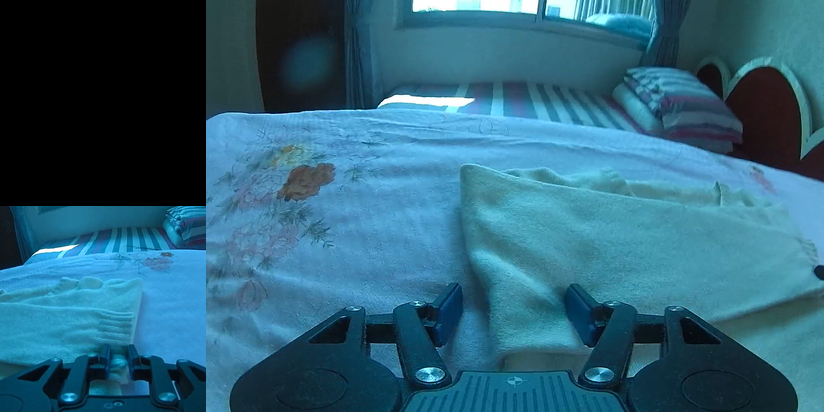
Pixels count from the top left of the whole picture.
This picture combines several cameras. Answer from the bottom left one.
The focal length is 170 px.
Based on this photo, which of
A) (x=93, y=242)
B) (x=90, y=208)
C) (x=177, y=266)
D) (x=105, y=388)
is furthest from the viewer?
(x=90, y=208)

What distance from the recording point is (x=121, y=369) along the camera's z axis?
0.125 m

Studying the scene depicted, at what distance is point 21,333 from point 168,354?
178 millimetres

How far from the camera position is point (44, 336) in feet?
0.608

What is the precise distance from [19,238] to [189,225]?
175.6 cm

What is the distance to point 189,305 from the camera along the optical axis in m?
0.198

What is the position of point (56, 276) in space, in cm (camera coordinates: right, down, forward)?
(-9.5, -6.5, 32.2)

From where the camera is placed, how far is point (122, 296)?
0.219 meters

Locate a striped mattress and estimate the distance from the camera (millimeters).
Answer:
(123, 240), 1341 millimeters

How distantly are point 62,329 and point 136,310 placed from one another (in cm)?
9.1

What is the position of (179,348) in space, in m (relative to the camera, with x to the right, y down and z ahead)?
(0.077, 0.041, 0.153)

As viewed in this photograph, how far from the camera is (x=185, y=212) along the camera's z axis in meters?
1.005

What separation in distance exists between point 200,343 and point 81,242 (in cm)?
153.5

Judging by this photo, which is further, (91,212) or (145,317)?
(91,212)

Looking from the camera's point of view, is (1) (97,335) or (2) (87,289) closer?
(1) (97,335)

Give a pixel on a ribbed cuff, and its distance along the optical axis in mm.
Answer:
(116, 328), 174 mm

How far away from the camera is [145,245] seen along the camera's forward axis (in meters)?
1.168

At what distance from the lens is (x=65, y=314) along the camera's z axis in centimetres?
20.8

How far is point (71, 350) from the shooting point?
16.2cm
